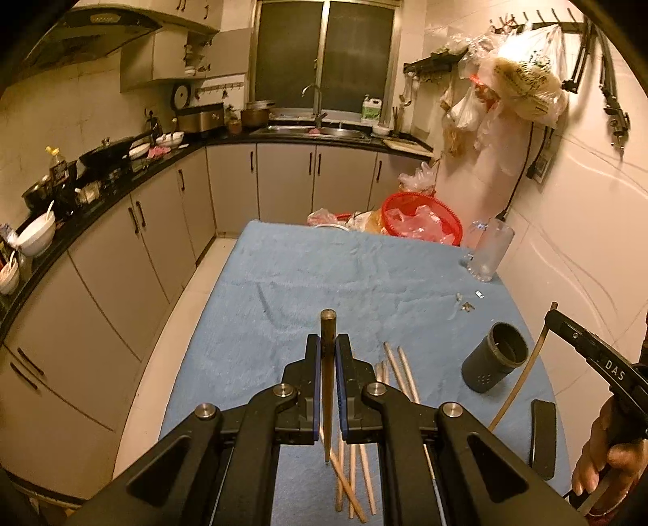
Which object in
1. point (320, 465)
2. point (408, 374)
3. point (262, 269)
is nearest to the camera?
point (320, 465)

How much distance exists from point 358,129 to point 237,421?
2.003 m

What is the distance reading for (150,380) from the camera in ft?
3.003

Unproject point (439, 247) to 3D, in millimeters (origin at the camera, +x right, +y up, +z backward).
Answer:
(327, 86, -642)

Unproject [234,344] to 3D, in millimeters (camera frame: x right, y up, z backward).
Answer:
(-139, -105, -365)

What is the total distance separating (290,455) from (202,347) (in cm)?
21.3

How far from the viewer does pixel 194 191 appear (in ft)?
4.297

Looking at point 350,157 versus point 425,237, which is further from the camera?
point 350,157

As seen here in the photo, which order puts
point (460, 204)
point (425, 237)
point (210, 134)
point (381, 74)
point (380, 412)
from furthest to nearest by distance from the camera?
point (381, 74) > point (210, 134) > point (460, 204) > point (425, 237) > point (380, 412)

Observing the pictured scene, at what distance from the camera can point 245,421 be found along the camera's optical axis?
63 millimetres

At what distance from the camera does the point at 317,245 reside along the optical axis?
58.3cm

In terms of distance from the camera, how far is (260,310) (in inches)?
16.66

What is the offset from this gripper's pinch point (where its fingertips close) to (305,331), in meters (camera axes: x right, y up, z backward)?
(-0.027, -0.054, -0.269)

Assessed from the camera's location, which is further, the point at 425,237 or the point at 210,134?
the point at 210,134

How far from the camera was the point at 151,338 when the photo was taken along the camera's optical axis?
3.346 feet

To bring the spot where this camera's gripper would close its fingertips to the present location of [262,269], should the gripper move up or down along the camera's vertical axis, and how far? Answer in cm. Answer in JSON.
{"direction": "up", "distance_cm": 5.2}

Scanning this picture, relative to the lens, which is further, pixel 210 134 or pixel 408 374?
pixel 210 134

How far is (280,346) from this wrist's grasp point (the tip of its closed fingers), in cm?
26.3

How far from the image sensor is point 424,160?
4.253 ft

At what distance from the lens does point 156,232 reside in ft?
3.317

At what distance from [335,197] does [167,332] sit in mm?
1304

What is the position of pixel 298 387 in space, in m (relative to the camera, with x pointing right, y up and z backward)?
(-0.009, -0.040, -0.084)

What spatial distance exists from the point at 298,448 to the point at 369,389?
0.258 metres

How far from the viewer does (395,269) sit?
547mm

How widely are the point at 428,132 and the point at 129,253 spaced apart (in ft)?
5.845

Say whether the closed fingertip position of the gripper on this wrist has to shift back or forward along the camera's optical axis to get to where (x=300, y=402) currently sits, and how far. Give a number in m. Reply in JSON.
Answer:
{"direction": "back", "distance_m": 0.053}

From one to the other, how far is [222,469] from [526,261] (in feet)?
2.725
